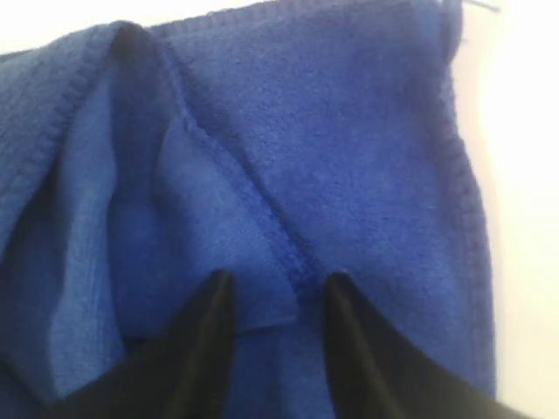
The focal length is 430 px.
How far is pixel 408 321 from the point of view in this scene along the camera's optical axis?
11.7 centimetres

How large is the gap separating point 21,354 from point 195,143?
74 mm

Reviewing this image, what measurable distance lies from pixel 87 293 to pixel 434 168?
0.096 m

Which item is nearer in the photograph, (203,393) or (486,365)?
(203,393)

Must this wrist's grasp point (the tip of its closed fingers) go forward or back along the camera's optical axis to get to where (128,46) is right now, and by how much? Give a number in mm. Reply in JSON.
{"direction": "forward", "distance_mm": 23}

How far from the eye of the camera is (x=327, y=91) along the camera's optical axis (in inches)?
5.00

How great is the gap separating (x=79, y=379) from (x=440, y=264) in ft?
0.318

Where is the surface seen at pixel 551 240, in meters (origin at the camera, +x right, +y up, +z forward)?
(0.070, -0.013, 0.112)

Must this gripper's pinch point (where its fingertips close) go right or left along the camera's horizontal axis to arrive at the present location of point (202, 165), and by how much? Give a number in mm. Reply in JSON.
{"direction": "left", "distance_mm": 22}

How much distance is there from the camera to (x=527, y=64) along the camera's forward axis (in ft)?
0.374

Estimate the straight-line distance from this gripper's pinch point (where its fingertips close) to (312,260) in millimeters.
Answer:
16

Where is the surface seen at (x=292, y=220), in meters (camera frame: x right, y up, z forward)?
(0.004, -0.009, 0.125)

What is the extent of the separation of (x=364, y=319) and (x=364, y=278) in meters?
0.029

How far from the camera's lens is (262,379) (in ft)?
0.410

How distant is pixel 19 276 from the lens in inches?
4.60

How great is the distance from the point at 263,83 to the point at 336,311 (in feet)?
0.237

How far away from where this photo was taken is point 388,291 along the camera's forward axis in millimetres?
118

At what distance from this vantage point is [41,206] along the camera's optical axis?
0.119 meters

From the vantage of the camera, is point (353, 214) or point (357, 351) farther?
point (353, 214)

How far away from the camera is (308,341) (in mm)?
122

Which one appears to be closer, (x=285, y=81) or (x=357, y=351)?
(x=357, y=351)

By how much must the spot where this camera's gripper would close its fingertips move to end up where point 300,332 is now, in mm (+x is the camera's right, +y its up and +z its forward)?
(7, -8, 3)

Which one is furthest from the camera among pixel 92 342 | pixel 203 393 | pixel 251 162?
pixel 251 162

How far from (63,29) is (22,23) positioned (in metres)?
0.022

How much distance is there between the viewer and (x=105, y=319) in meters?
0.108

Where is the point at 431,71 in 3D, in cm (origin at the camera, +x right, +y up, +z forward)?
(4.1, 3.3, 11.7)

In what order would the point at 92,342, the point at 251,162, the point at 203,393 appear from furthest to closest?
the point at 251,162
the point at 92,342
the point at 203,393
